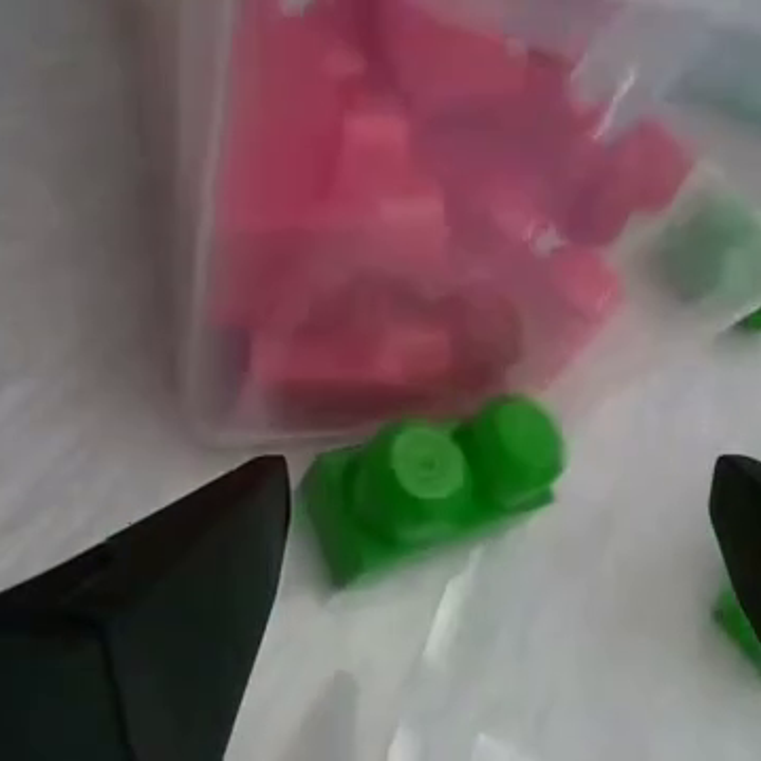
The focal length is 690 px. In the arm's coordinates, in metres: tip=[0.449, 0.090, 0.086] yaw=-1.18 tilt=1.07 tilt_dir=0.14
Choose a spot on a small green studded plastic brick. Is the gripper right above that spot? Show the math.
Small green studded plastic brick: at (404, 493)
Spot straight below the gripper: (335, 643)
Error right in the picture: about 0.002 m
Error up in the picture: about 0.023 m
Picture right, in the arm's axes = (cos(yaw), sin(yaw)) = (cos(-1.18), sin(-1.18)) = (0.381, -0.925)
Picture up, in the arm's axes = (-sin(yaw), cos(yaw)) = (0.925, 0.381)
Move = error right * picture right + error up * picture up = 0.002 * (0.381, -0.925) + 0.023 * (0.925, 0.381) = (0.022, 0.007) m
New position = tip + move = (0.449, 0.090) + (0.022, 0.007) = (0.471, 0.097) m
Distance to move = sqrt(0.022^2 + 0.007^2) = 0.023 m
Lined up (within 0.02 m)? 0.023 >= 0.02, so no
